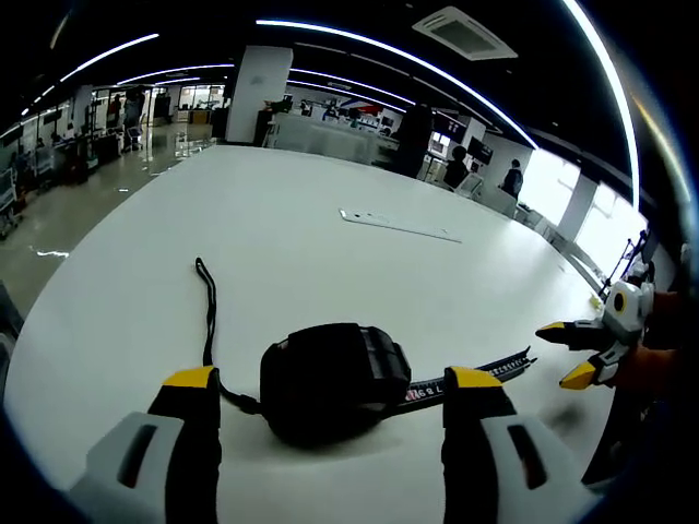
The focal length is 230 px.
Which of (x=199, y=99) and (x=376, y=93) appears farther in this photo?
(x=376, y=93)

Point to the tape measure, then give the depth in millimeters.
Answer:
(329, 377), 91 millimeters

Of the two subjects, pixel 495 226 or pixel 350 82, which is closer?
pixel 495 226

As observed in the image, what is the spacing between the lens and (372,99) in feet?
16.438

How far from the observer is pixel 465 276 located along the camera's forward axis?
0.367 meters

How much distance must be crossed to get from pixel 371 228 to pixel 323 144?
2.326ft

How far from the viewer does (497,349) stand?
9.26 inches

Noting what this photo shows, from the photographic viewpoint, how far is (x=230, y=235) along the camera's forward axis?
288 millimetres

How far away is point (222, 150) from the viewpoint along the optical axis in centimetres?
69.8

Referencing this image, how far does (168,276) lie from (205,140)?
4.858 metres

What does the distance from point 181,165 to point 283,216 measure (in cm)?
42.5

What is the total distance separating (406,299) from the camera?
27.4 cm

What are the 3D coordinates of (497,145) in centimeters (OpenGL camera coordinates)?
(465.5, 361.1, -496.1)

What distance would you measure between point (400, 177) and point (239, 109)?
184.05 inches

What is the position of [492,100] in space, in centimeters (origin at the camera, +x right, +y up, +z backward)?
(331.5, 364.5, -321.4)

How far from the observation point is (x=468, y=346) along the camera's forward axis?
0.231m

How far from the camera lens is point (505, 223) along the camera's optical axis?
985 millimetres

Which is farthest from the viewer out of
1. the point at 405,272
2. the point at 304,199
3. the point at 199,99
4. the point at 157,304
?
the point at 199,99
